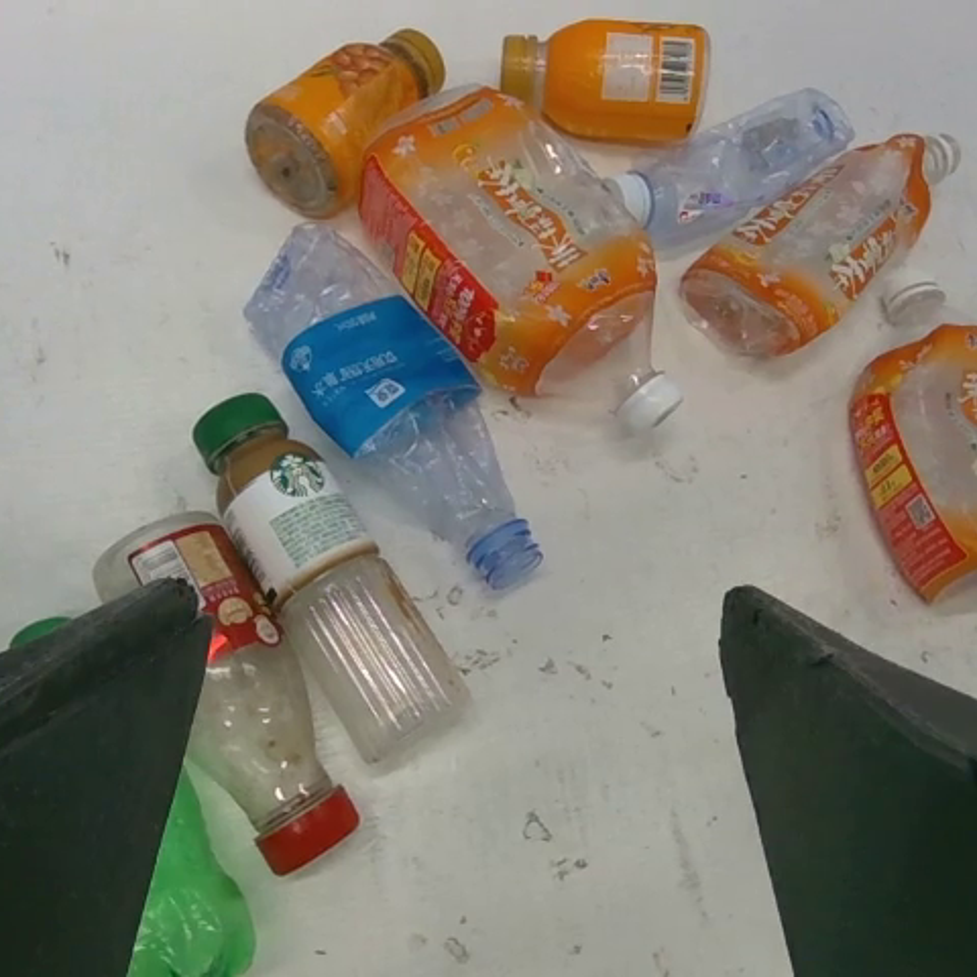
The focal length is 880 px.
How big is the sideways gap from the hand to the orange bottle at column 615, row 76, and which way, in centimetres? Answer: right 7.2 cm
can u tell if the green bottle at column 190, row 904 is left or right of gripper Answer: left
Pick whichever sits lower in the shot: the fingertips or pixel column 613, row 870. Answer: pixel column 613, row 870
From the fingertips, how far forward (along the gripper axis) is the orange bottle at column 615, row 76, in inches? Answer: 16.3 in
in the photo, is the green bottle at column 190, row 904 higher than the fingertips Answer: no
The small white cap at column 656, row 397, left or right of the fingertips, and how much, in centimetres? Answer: right 8.3 cm
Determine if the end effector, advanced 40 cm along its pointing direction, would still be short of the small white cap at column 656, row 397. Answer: no
